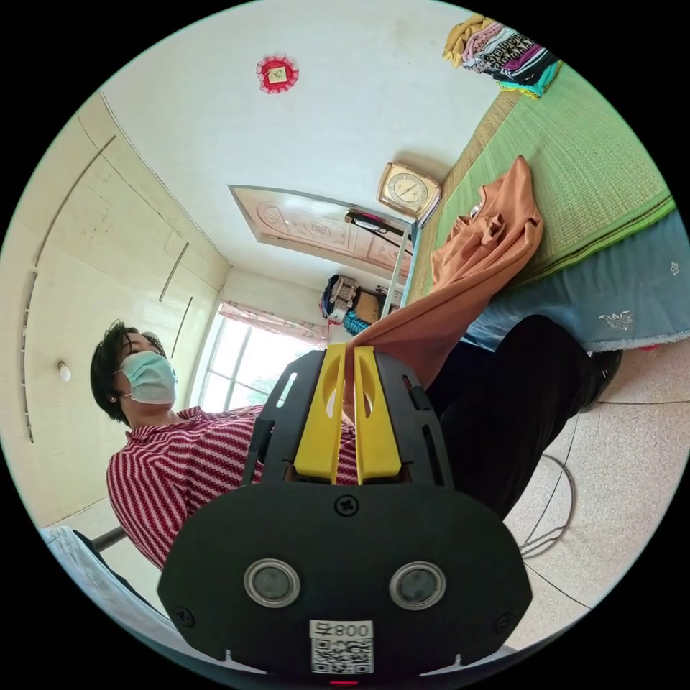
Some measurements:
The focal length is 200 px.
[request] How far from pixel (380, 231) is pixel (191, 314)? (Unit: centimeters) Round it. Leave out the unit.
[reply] 292
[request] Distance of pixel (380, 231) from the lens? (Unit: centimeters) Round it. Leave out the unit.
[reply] 138
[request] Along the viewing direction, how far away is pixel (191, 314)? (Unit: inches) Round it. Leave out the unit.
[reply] 100
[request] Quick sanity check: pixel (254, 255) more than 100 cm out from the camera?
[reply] Yes
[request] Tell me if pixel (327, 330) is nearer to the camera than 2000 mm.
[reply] No
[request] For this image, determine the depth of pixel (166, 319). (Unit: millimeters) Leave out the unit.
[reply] 2065
